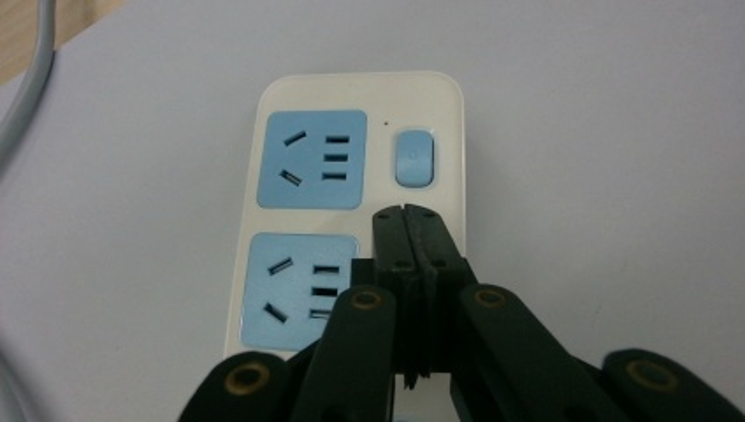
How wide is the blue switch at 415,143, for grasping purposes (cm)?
1.1 cm wide.
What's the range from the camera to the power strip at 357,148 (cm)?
Its depth is about 12.2 cm.
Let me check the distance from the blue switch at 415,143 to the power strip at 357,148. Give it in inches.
Roughly 0.7 in in a straight line.
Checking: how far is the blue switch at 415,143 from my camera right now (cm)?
Somewhere near 11.9 cm.
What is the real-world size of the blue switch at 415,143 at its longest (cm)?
It measures roughly 1.8 cm.
